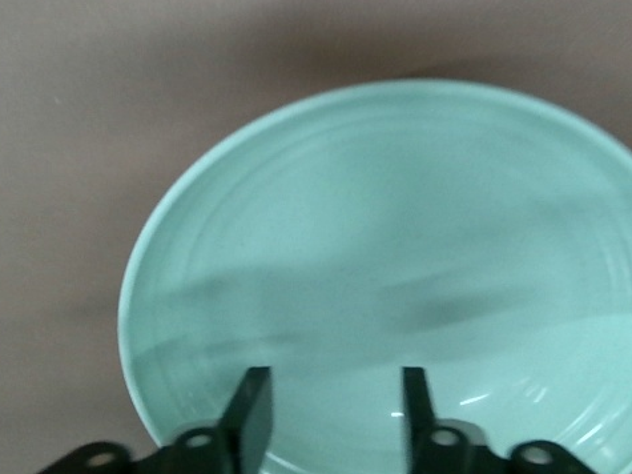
To line the gripper up with the green plate at (417,221), it should move 1.1 in to the right and 2.1 in up.
Along the gripper's pointing direction, the green plate at (417,221) lies ahead of the fingertips by 0.6 in.
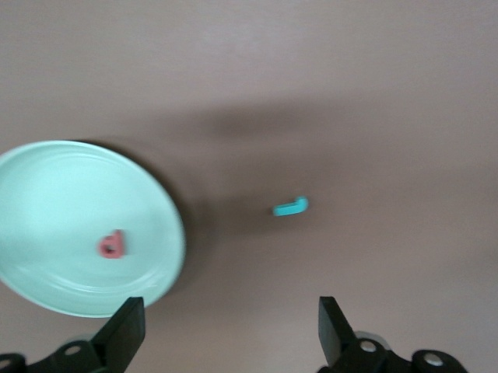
To line the gripper up with the green plate at (47,179), it should move 7.4 in to the left and 2.4 in up.
Along the gripper's pointing direction, the green plate at (47,179) lies ahead of the fingertips by 5.2 in.
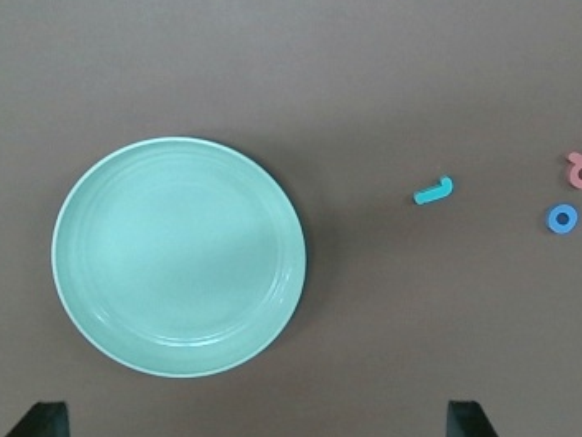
Along the gripper's pointing direction, the green plate at (180,256) lies ahead of the fingertips by 14.0 in.
